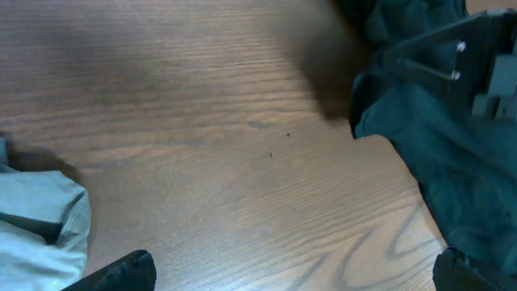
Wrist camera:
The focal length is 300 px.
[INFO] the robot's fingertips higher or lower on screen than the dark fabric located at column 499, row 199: lower
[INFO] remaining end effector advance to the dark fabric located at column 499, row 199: 0.29 meters
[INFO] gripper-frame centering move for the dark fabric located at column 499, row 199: right 0.29 meters / down 0.17 meters
